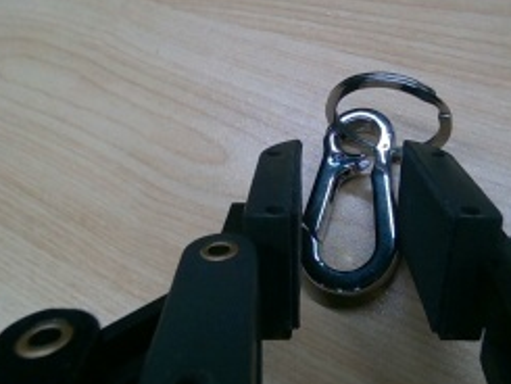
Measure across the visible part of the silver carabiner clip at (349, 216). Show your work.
Real size ≈ 4.1 cm
Edges: (349, 111), (349, 295)
Size in pixels = 295 - 111 = 184 px
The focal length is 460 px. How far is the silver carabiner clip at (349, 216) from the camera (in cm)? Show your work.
Depth = focal length · real size / size in pixels = 460 · 4.1 / 184 = 10.2 cm
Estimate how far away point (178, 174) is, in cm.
12.6
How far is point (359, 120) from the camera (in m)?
0.106
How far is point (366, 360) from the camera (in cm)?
9.6
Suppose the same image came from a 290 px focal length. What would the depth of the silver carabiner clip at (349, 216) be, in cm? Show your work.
Depth = focal length · real size / size in pixels = 290 · 4.1 / 184 = 6.5 cm
